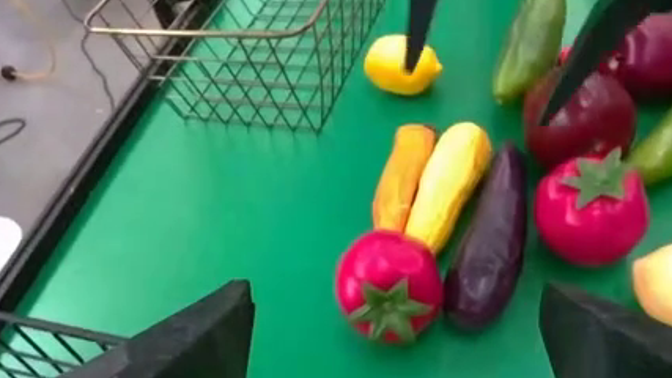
Drag the red tomato-like fruit near (x=590, y=202) horizontally toward the nearest side edge of the frame. Which of its sides is at the front, right or left? Right.
Copying the photo's arrangement of the red tomato-like fruit near (x=590, y=202) and the lemon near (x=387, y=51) onto a shelf, which side would the red tomato-like fruit near (x=590, y=202) occupy, right or left? Right.
When handing tools across in bottom-to-top image order, which of the orange carrot or the lemon passes over last? The lemon.
Would the lemon need a longer hook than the red tomato-like fruit near (x=590, y=202) to pull it in to the camera? Yes.
If the gripper traveled in a straight line from the camera to each object, which trip would be shorter, the lemon or the red tomato-like fruit near (x=590, y=202)? The red tomato-like fruit.
In a coordinate system for this image where y increases upward, would the red tomato-like fruit near (x=590, y=202) get a higher y value than the lemon? No.
